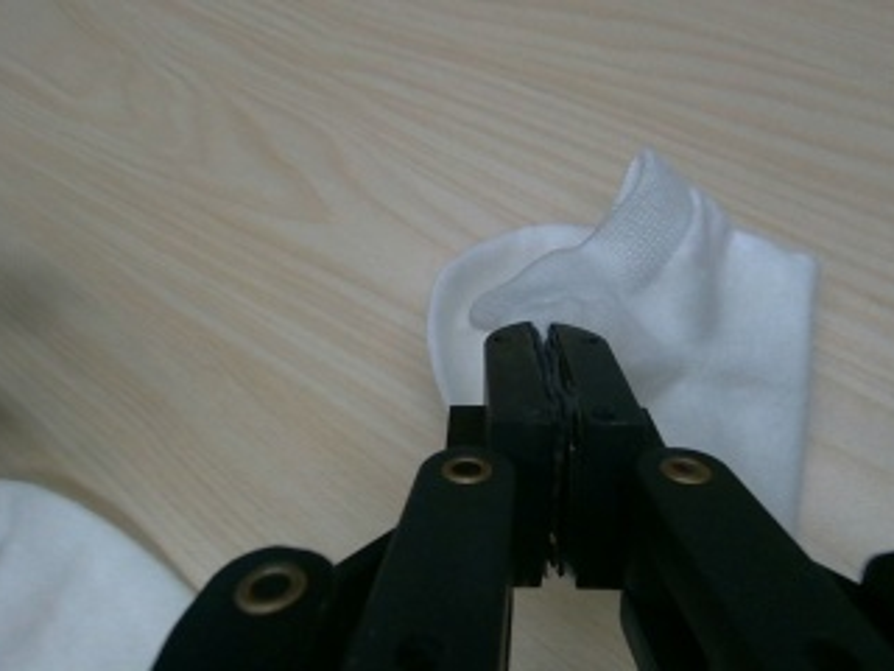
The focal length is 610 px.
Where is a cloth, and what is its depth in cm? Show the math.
Position in the image: (669, 280)
Edges: (469, 248), (808, 372)
Span in the image = sqrt((808 - 469)**2 + (372 - 248)**2) = 361 px
True span ~ 9.7 cm
Distance = focal length * true span / span in the image = 610 * 9.7 / 361 = 16.4 cm
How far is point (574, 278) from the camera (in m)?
0.160
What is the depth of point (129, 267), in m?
0.196
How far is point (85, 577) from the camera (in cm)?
15.2
